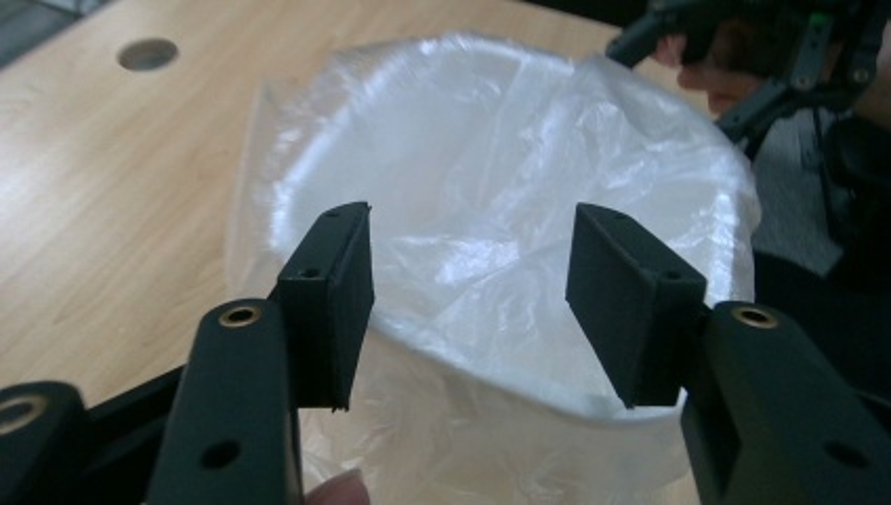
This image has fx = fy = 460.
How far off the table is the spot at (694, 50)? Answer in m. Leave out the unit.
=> 0.110
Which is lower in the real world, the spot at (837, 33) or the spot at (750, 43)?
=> spot at (750, 43)
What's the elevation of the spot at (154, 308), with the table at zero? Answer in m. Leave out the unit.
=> 0.000
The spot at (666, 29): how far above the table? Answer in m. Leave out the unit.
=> 0.127
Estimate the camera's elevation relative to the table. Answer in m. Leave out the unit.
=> 0.257
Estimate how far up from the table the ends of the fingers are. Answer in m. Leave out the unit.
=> 0.170
